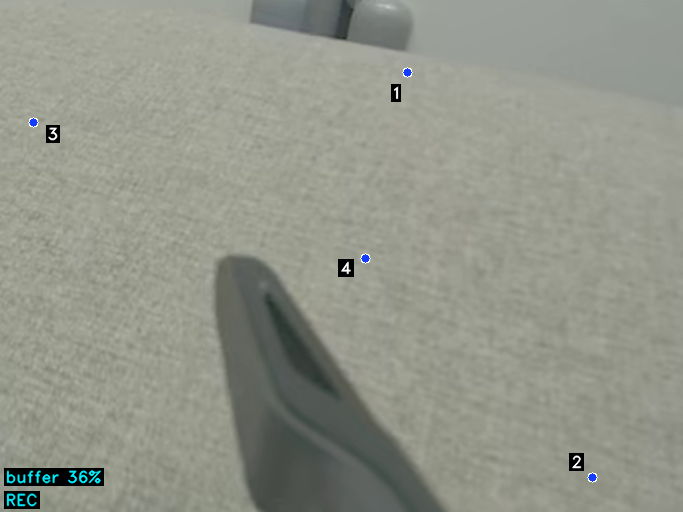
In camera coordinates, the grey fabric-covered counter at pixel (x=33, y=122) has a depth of 238 millimeters.
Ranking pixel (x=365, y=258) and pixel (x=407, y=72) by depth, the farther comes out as pixel (x=407, y=72).
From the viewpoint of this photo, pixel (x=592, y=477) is 180 millimeters away.
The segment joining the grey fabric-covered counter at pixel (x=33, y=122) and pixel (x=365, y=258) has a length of 106 millimeters.
